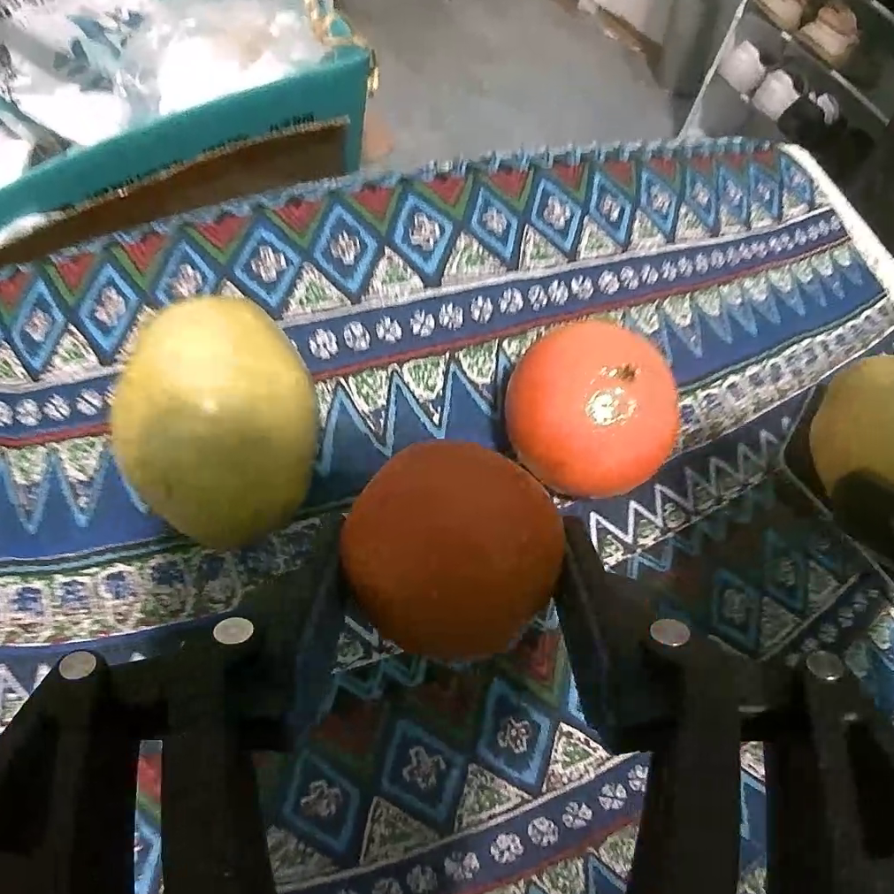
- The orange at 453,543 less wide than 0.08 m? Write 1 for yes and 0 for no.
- 1
